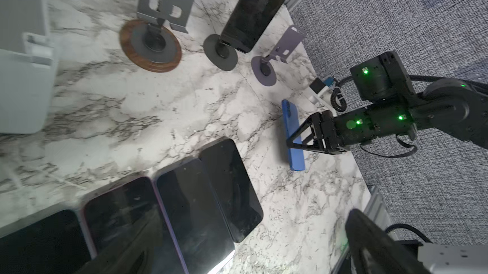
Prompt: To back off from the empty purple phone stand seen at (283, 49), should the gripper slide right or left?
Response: Left.

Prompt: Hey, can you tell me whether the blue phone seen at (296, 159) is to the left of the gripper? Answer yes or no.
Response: No.

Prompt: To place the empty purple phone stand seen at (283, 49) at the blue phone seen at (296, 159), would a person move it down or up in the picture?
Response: Down.

